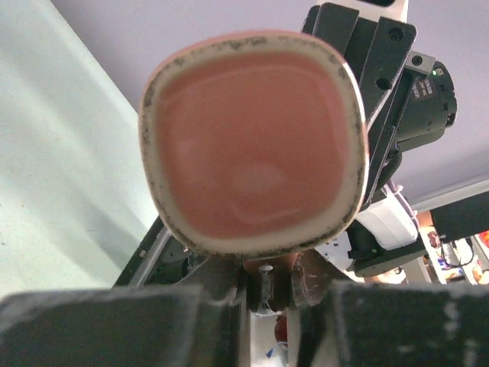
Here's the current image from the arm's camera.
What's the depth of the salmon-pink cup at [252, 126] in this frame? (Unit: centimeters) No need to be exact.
8 centimeters
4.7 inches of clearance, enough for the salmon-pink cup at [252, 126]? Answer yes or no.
yes
